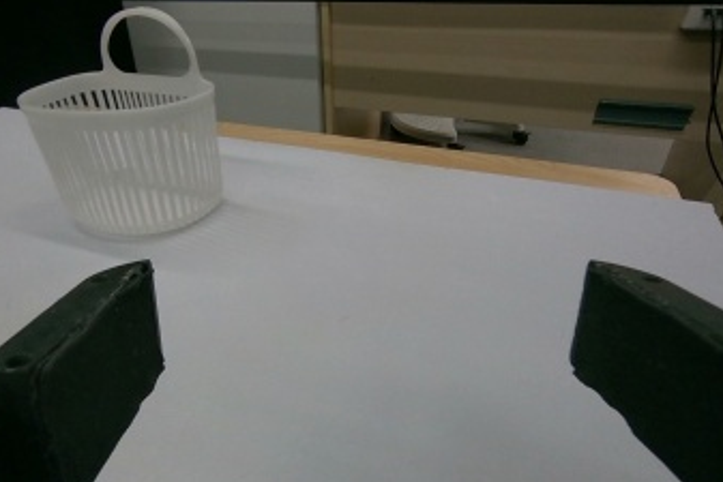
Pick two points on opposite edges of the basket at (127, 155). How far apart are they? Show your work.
Actual span ≈ 12.9 cm
Opposite edges: (50, 170), (213, 88)
Apparent span = √((213 - 50)² + (170 - 88)²) = 182 px
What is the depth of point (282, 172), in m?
0.427
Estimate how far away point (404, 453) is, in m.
0.192
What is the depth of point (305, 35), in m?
1.427
